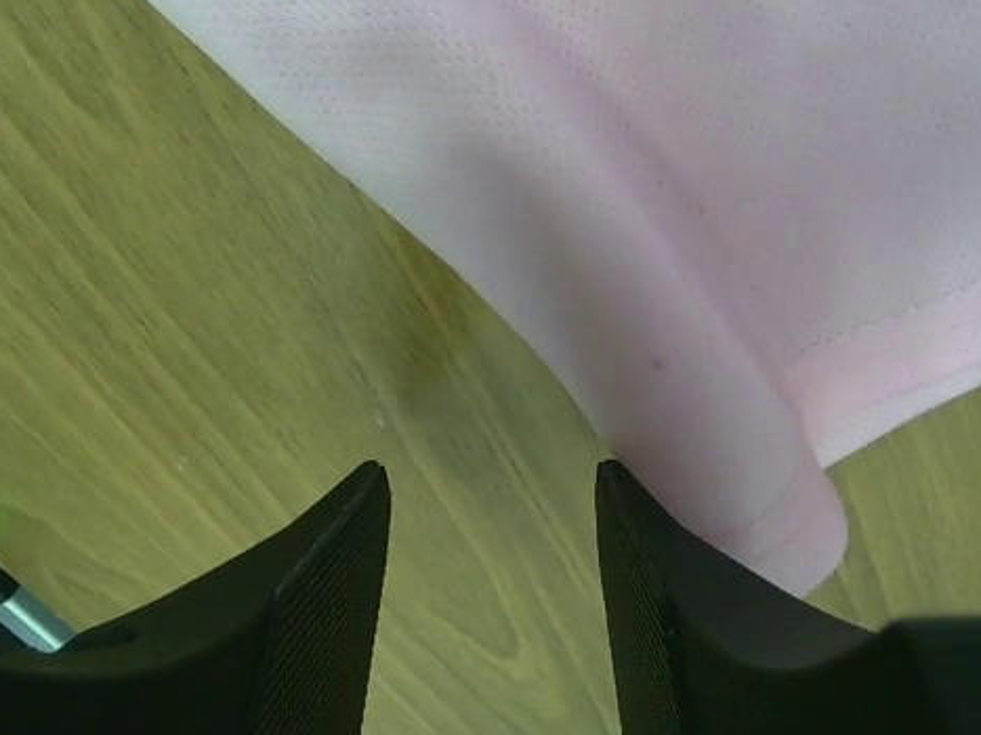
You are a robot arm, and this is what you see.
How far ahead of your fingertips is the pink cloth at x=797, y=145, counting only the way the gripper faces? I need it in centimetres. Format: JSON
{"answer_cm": 2.1}
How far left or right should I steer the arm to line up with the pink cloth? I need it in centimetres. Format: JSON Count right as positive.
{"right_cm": 4.7}
